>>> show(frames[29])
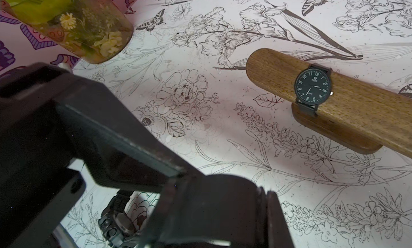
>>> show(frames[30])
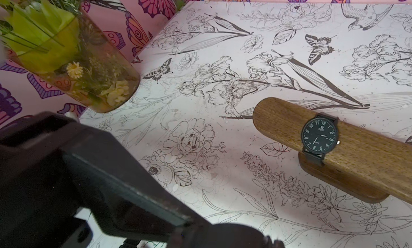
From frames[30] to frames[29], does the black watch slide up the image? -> yes
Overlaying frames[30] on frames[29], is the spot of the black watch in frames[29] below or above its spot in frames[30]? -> above
